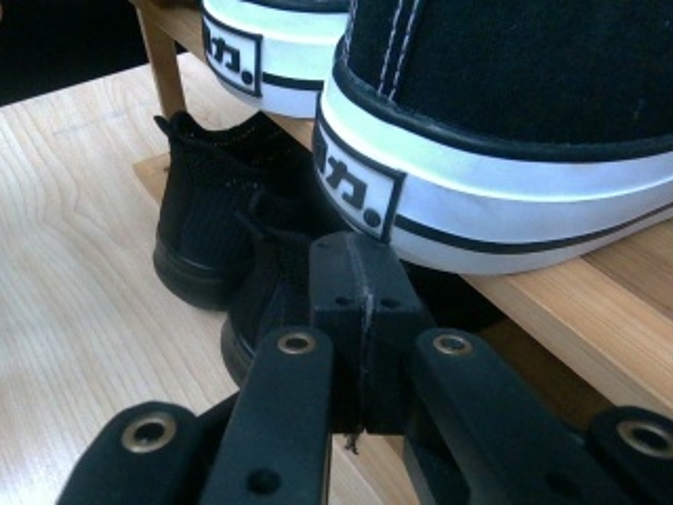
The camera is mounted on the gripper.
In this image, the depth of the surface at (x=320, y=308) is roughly 82 mm.
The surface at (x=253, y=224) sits 184 mm from the camera.
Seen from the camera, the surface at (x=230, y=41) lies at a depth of 129 mm.
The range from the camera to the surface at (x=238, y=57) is 131 mm.
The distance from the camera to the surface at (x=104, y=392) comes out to 269 mm.
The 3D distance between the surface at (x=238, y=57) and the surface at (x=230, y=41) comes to 5 mm.
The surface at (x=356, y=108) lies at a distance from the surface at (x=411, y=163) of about 20 mm.
